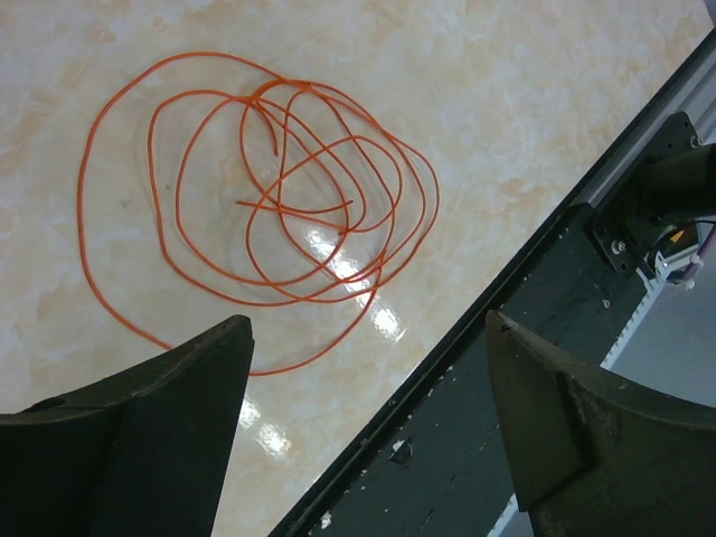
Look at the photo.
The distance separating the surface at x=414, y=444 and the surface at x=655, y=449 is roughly 26.1 centimetres.
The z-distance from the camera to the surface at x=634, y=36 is 43.2 centimetres.
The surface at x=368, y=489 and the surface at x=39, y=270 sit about 23.0 centimetres from each other.
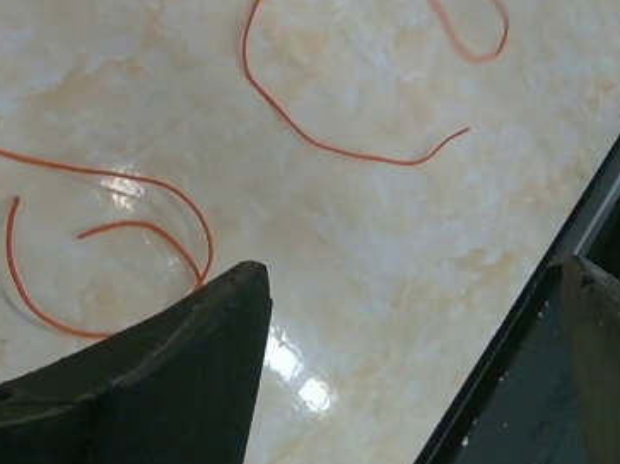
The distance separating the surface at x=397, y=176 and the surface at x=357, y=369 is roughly 11.3 centimetres.
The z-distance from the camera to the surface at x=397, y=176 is 39.0 centimetres.
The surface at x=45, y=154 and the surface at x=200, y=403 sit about 22.1 centimetres from each other.
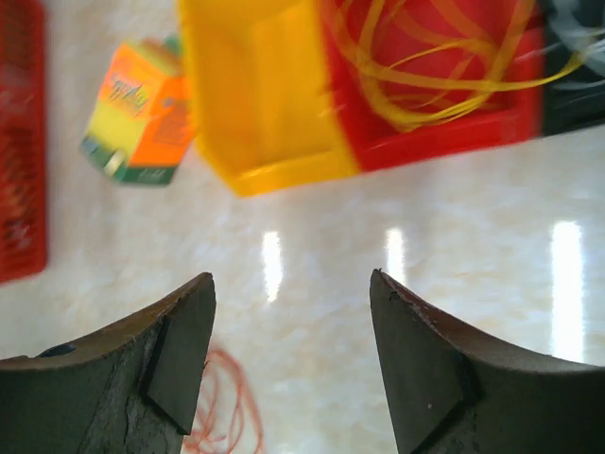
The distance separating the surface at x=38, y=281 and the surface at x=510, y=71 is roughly 64.3 centimetres.
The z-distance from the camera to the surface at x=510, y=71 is 21.0 centimetres.
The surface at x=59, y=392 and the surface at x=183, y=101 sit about 35.4 centimetres from each other.
